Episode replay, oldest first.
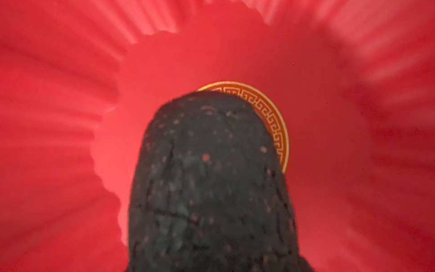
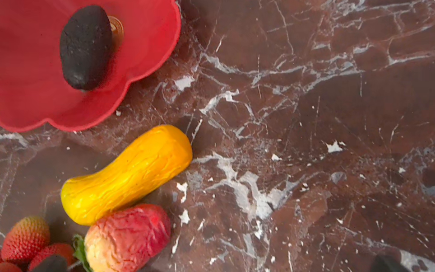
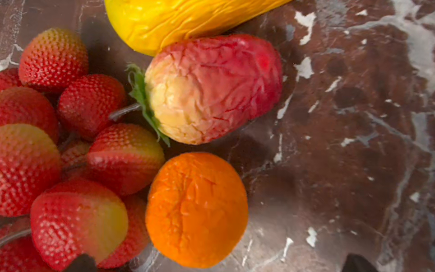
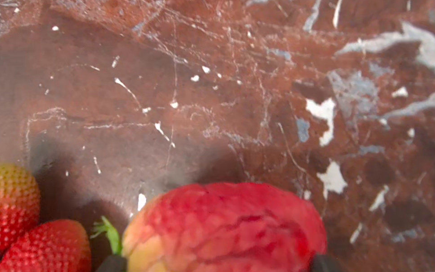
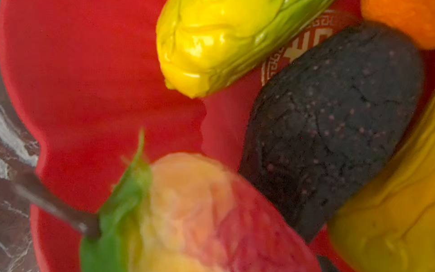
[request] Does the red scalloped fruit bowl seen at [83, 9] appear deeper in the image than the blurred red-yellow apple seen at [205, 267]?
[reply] Yes
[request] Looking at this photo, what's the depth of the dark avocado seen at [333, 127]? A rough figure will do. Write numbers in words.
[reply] Ten centimetres
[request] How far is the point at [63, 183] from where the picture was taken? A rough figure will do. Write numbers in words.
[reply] Eleven centimetres
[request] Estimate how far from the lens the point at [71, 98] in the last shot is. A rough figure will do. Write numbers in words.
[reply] Twelve centimetres
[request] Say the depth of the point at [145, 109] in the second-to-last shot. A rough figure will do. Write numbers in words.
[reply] Fourteen centimetres
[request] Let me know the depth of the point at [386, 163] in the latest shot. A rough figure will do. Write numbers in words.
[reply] Twelve centimetres
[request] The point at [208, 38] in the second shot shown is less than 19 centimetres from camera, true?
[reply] No
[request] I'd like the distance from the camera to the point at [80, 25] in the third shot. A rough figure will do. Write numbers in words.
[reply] Twenty centimetres
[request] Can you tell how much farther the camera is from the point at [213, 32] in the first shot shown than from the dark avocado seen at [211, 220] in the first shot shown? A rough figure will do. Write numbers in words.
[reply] Seven centimetres
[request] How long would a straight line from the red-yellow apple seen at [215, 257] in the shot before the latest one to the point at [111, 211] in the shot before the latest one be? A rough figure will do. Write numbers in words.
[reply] Eight centimetres
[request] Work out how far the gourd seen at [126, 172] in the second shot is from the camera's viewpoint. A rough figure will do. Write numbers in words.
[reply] Twenty-six centimetres
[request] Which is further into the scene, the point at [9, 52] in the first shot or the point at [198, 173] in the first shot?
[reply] The point at [9, 52] in the first shot
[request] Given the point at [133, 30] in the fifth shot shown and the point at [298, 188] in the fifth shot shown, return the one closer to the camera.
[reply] The point at [298, 188] in the fifth shot shown
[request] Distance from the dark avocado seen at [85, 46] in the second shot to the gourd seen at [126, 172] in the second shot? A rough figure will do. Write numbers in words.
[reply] Fourteen centimetres
